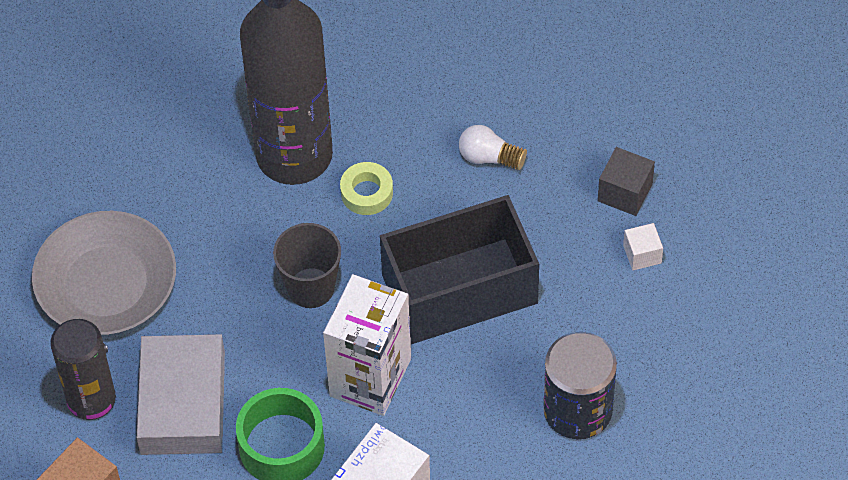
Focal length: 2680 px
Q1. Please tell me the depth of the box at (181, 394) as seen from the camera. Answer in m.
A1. 2.84 meters

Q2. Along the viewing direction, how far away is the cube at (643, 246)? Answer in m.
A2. 2.93 meters

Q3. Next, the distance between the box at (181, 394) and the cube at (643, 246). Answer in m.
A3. 0.53 meters

